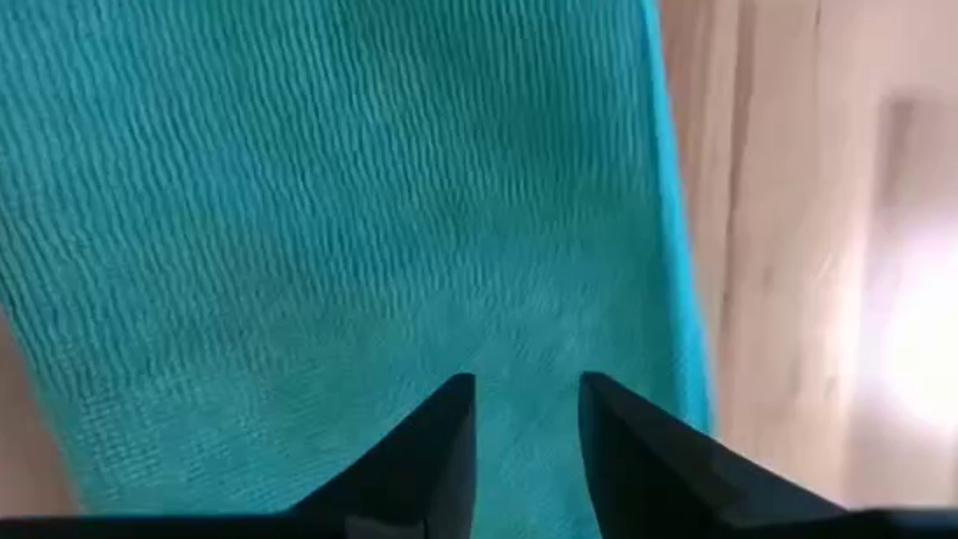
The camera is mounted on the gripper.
Question: What's the left-right and up-down distance between where the gripper is pointing and the teal towel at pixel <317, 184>, in inches?
Answer: 1.8 inches left, then 1.4 inches up.

Question: Distance the end effector must still advance to draw level with the teal towel, in inches?
Answer: Around 1.2 inches.

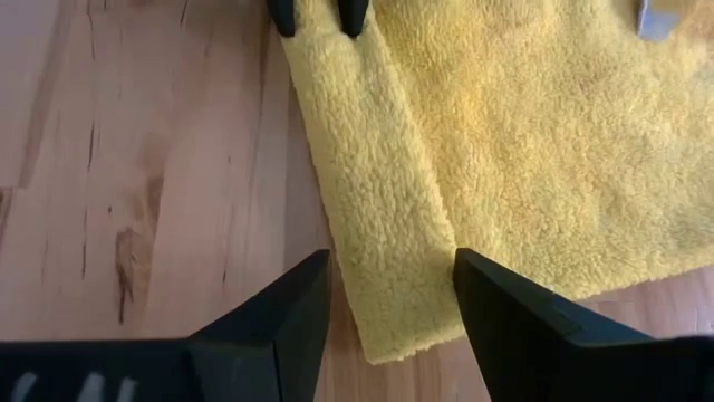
Question: What's the left-right and up-down distance between where the gripper is pointing and the yellow towel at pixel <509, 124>, in inches?
Answer: 2.1 inches right, then 1.3 inches up.

Question: Distance the end effector must still advance to draw level with the yellow towel, in inches?
Answer: Around 2.3 inches.

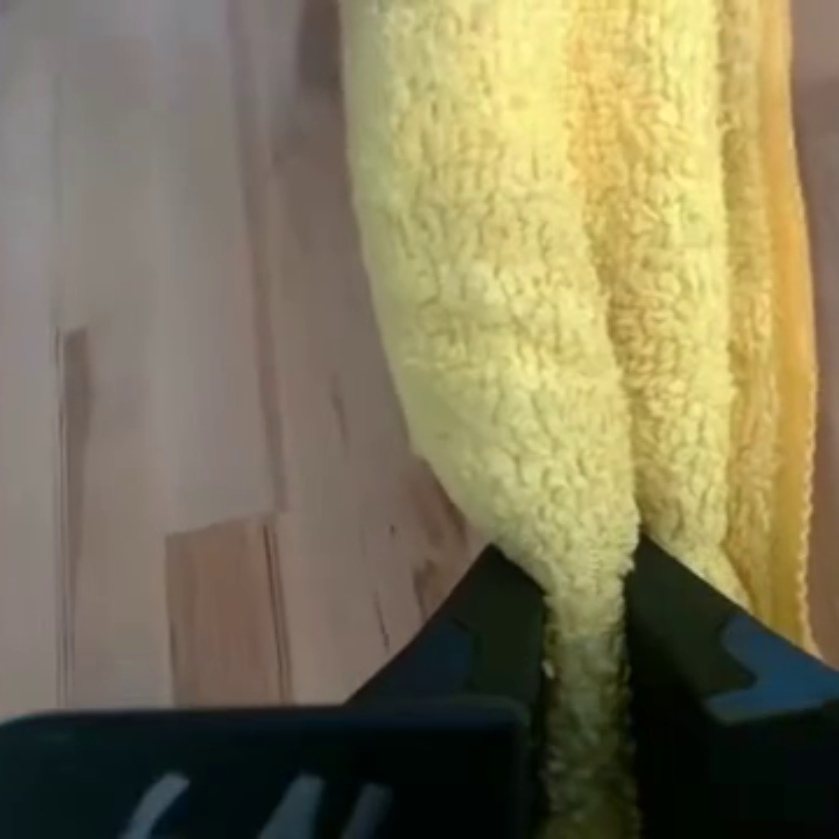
Question: What's the left-right and up-down distance between where the gripper is pointing and the fuzzy yellow cloth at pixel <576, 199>, in inches?
Answer: 0.1 inches right, then 1.9 inches up.

Question: Distance the end effector must still advance to draw level with the fuzzy yellow cloth, in inches?
Answer: Around 0.5 inches.

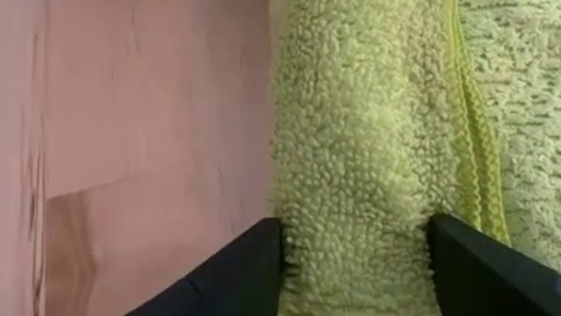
Question: What's the left-right and up-down distance between where the gripper is pointing and the green towel at pixel <384, 150>, in inches?
Answer: 0.2 inches right, then 0.8 inches up.

